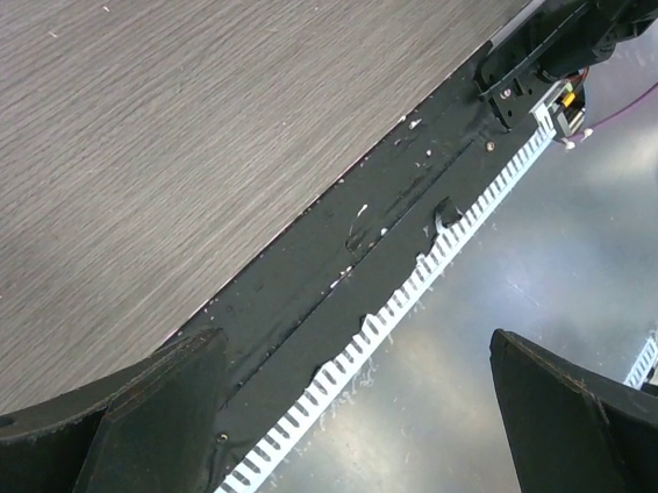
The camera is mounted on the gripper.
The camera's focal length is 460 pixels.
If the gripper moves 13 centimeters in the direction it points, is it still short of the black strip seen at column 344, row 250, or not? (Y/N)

Y.

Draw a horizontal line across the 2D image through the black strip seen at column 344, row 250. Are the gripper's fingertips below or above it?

Below.

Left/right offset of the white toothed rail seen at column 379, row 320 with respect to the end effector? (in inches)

0.6 inches right.

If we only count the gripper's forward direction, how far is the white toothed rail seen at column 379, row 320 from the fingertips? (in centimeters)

Approx. 14.3 centimeters.

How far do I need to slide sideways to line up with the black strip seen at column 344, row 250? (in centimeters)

1.4 centimeters left.

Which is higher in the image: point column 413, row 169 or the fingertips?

Point column 413, row 169.

